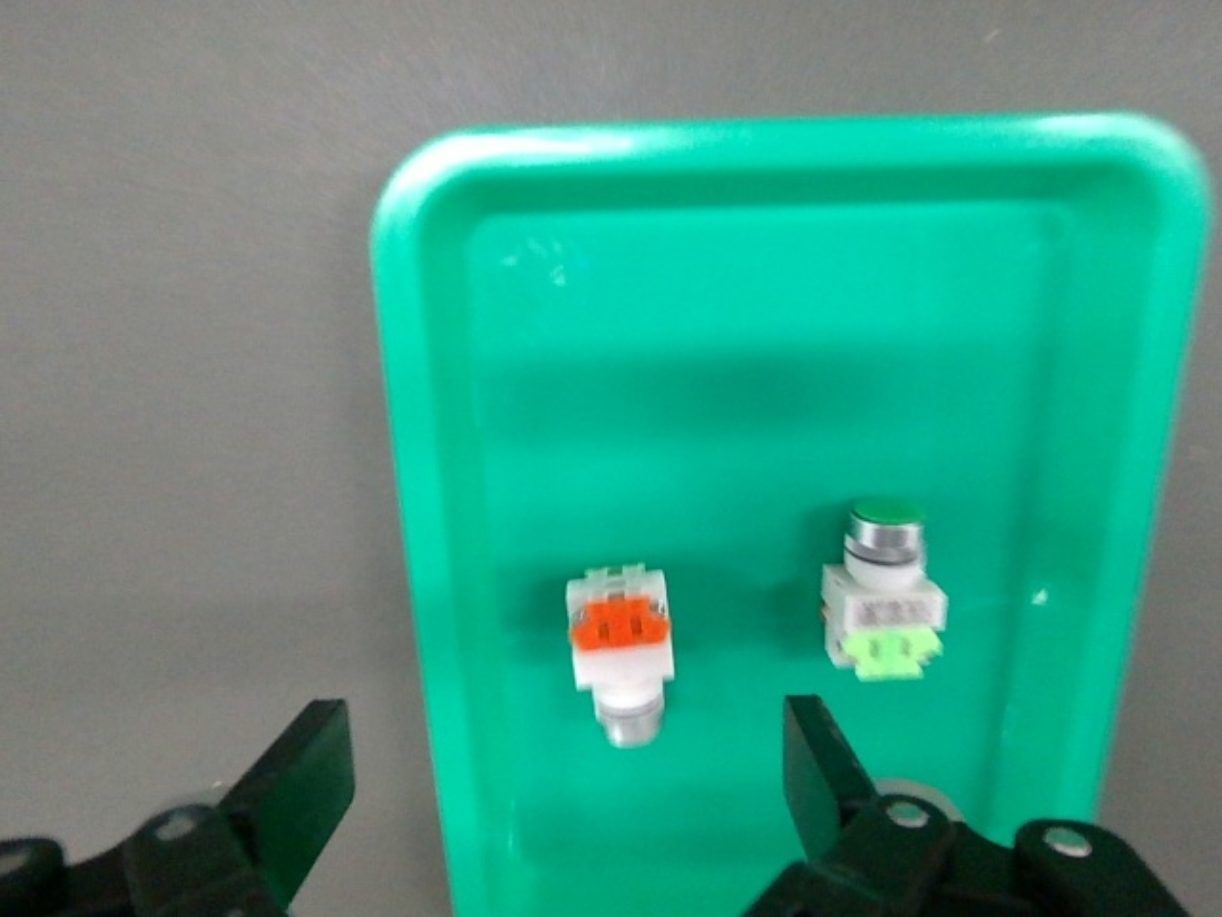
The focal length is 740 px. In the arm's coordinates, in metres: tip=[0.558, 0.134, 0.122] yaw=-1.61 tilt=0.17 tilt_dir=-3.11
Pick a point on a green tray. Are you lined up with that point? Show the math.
Green tray: at (673, 342)
Going straight down, the gripper lands at: (585, 543)
Offset right in the image: about 0.034 m
Offset up in the image: about 0.076 m
Image right, in the arm's axes = (cos(yaw), sin(yaw)) = (cos(-1.61), sin(-1.61)) = (-0.039, -0.999)
Image up, in the arm's axes = (-sin(yaw), cos(yaw)) = (0.999, -0.039)
Move = offset right * image right + offset up * image up = 0.034 * (-0.039, -0.999) + 0.076 * (0.999, -0.039) = (0.075, -0.037) m
Target = tip + move = (0.558, 0.134) + (0.075, -0.037) = (0.633, 0.097) m
Distance to move = sqrt(0.075^2 + (-0.037)^2) = 0.084 m
Lined up (within 0.02 m)? 0.084 >= 0.02, so no
